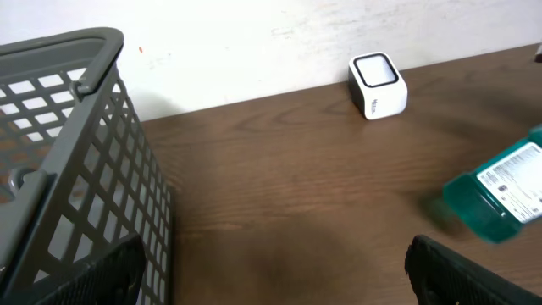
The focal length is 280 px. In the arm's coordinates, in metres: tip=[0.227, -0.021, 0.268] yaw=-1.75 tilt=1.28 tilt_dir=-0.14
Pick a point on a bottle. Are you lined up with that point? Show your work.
Bottle: at (494, 195)
Spot straight below the gripper: below the picture
Error right in the picture ≈ 0.209 m
Error up in the picture ≈ 0.128 m
Picture right, in the arm's axes = (cos(yaw), sin(yaw)) = (cos(-1.75), sin(-1.75)) = (-0.178, -0.984)
Picture up, in the arm's axes = (-sin(yaw), cos(yaw)) = (0.984, -0.178)
Move = error right · picture right + error up · picture up = 0.209 · (-0.178, -0.984) + 0.128 · (0.984, -0.178) = (0.089, -0.228) m
Target = tip + move = (0.227, -0.021) + (0.089, -0.228) = (0.316, -0.249) m
Distance to move = √(0.089² + (-0.228)²) = 0.245 m
Lined up (within 0.02 m)? 0.245 ≥ 0.02, so no
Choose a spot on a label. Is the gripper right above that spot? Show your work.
Label: at (511, 178)
Spot straight below the gripper: below the picture
Error right in the picture ≈ 0.225 m
Error up in the picture ≈ 0.137 m
Picture right, in the arm's axes = (cos(yaw), sin(yaw)) = (cos(-1.75), sin(-1.75)) = (-0.178, -0.984)
Picture up, in the arm's axes = (-sin(yaw), cos(yaw)) = (0.984, -0.178)
Move = error right · picture right + error up · picture up = 0.225 · (-0.178, -0.984) + 0.137 · (0.984, -0.178) = (0.095, -0.246) m
Target = tip + move = (0.227, -0.021) + (0.095, -0.246) = (0.322, -0.267) m
Distance to move = √(0.095² + (-0.246)²) = 0.264 m
Lined up (within 0.02 m)? 0.264 ≥ 0.02, so no
